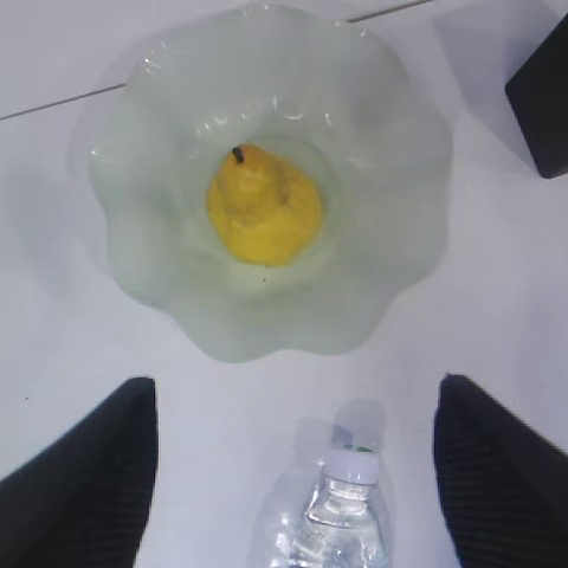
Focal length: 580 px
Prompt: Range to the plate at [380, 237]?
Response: 14.8 inches

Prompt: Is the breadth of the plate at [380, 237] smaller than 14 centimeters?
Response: nope

